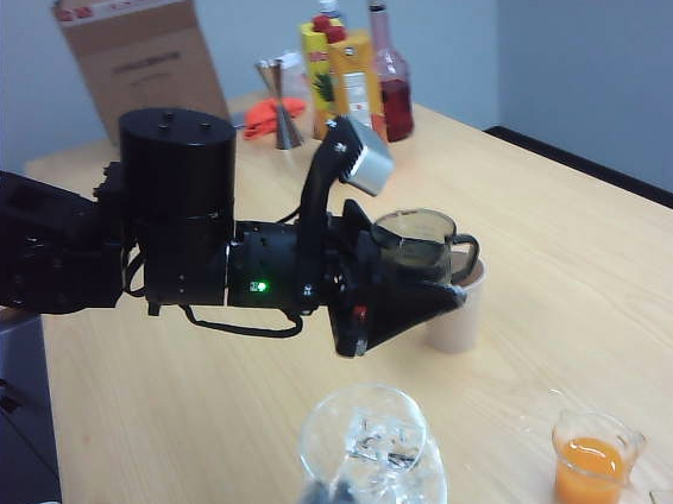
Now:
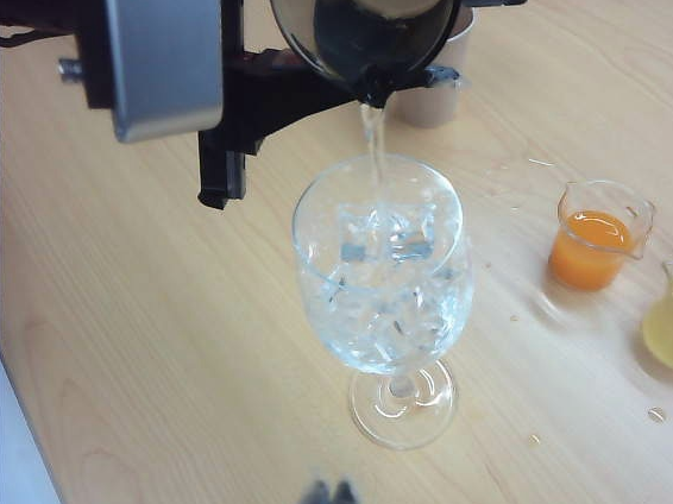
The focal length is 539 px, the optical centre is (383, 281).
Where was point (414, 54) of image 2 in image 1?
moved
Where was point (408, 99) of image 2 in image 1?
[436, 328]
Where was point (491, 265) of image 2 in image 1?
[501, 484]
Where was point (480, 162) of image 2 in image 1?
[496, 386]
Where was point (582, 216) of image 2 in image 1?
[576, 443]
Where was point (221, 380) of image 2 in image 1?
out of view
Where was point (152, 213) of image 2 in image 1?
[214, 416]
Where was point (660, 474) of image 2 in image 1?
out of view
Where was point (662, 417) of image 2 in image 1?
out of view
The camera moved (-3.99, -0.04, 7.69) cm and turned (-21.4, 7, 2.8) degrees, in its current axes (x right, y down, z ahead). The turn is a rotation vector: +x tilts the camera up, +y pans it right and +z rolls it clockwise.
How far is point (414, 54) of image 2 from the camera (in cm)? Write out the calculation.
Same point in image 1: it moved, so can't triangulate
Estimated depth ≈ 18.6 cm
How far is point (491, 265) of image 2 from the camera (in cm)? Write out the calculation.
Same point in image 1: (501, 484)
Lens distortion: small
Corrected for the turn = (501, 484) rotated by (21.4, -7, -2.8) degrees = (432, 268)
Shift in x = 432 − 491 = -59 px
Pixels from centre = 432 − 383 = 49 px
Depth = (focal length × move right − pixels from centre × move ahead) ÷ shift = (539 × (-3.99) − 49 × 7.69) ÷ (-59) = (-2150.61 − 376.81) ÷ (-59) = -2527.42 ÷ (-59) = 42.8 cm
